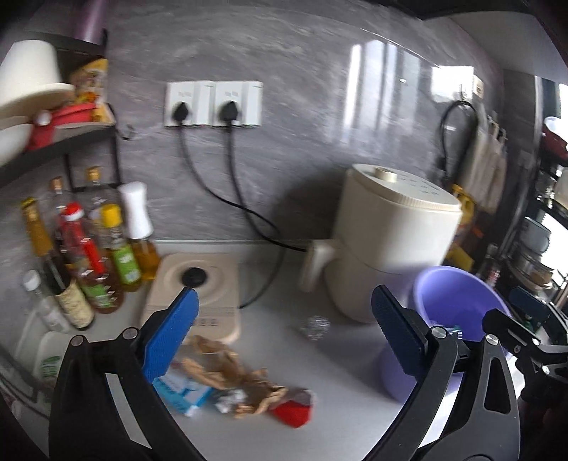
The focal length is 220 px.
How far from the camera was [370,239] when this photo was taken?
30.5cm

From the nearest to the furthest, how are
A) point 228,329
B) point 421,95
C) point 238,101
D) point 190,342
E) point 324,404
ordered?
point 324,404 → point 190,342 → point 228,329 → point 238,101 → point 421,95

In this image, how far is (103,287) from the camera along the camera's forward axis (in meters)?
0.283

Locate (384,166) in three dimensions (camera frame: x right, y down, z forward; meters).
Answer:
(0.237, -0.143, 0.461)

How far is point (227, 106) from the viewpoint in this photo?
331 mm

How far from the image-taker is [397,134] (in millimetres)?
425

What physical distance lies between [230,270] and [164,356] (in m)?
0.373

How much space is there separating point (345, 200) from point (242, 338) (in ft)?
0.972

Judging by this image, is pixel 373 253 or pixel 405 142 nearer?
pixel 373 253

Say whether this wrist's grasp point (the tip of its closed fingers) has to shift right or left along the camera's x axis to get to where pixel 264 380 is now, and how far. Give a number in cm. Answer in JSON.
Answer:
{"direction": "left", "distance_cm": 2.5}

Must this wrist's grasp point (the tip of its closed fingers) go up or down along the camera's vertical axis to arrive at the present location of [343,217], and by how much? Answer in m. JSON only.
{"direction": "up", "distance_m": 0.053}

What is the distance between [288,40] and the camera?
294mm

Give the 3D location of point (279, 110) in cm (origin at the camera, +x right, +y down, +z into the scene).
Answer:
(-0.7, -22.0, 36.6)

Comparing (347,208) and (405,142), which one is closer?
(347,208)

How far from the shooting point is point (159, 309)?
1.039ft

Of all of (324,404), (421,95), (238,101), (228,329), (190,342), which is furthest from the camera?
(421,95)

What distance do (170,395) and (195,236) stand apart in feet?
1.117

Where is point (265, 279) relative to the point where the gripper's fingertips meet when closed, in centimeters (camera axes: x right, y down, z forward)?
(-3.8, 7.7, 33.3)

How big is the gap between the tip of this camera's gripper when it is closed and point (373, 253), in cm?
22.0

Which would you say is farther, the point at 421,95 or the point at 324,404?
the point at 421,95

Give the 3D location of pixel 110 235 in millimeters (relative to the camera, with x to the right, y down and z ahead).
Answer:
(-316, 15, 306)

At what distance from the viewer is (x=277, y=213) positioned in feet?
1.557

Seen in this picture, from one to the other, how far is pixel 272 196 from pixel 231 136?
5.94 inches

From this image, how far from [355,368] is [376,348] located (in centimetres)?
6.2

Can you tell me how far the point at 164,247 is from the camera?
1.481ft

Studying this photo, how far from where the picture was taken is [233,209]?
1.478 ft

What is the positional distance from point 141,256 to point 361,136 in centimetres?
52.7
